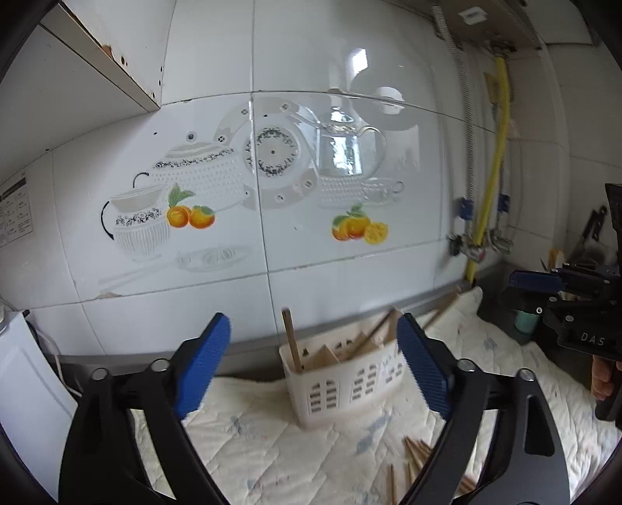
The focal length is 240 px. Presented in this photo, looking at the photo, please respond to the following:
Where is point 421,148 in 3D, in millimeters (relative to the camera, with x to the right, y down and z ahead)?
(186, -179, 357)

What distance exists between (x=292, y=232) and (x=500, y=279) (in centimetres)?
61.5

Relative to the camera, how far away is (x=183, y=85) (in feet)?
0.717

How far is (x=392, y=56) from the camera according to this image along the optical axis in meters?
0.290

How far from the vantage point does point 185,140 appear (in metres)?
0.245

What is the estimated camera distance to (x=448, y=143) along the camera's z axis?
374 millimetres

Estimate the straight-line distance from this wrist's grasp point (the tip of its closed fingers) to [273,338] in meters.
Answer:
0.260

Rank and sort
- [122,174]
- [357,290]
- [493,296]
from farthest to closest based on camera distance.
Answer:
[493,296] → [357,290] → [122,174]

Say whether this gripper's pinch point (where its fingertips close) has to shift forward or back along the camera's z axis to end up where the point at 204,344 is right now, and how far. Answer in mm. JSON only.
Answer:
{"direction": "back", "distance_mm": 37}

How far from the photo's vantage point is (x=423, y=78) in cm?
32.0

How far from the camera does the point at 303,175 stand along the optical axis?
12.21 inches

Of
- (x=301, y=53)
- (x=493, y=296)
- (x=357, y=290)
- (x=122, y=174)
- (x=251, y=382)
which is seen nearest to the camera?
(x=122, y=174)

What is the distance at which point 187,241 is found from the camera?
0.283 m

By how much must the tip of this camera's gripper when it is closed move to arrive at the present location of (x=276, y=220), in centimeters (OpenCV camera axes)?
(-4.8, -7.6, 18.6)

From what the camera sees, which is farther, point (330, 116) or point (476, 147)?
point (476, 147)

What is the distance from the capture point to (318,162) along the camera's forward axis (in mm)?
311

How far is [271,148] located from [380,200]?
0.602ft

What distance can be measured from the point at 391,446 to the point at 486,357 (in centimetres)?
28.7

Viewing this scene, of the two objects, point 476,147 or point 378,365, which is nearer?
point 378,365

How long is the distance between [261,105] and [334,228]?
7.95 inches

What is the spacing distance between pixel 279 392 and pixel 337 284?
207mm

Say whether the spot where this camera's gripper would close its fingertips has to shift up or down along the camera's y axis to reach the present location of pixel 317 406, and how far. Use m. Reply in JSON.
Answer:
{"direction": "down", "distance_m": 0.178}

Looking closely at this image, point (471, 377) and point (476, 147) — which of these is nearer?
point (471, 377)

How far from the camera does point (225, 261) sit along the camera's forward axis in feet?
1.012

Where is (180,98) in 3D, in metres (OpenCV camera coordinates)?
(-0.170, -0.196, 0.224)

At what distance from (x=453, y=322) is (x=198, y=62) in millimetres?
675

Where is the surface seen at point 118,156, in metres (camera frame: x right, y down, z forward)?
(-0.254, -0.123, 0.216)
